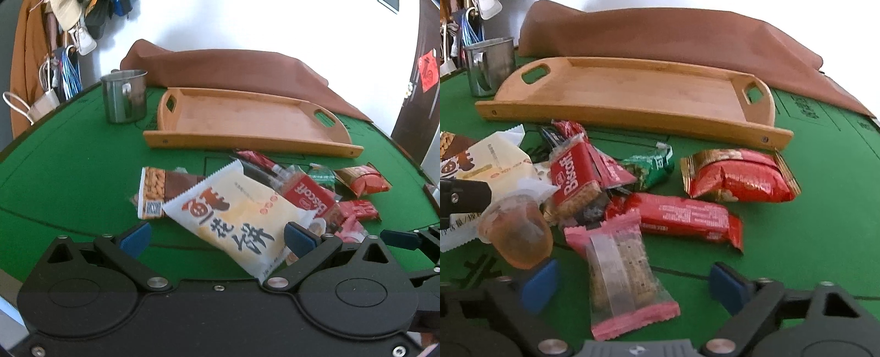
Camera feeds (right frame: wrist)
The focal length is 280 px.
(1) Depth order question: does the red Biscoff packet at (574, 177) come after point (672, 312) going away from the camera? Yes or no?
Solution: yes
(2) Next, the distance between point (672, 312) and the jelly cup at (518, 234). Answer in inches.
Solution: 3.6 in
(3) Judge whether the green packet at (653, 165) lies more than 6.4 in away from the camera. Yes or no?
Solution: yes
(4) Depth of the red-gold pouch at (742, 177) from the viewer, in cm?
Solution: 20.2 cm
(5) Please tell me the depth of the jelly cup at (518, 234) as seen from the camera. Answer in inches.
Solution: 5.4 in
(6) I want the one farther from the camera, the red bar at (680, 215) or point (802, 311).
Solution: the red bar at (680, 215)
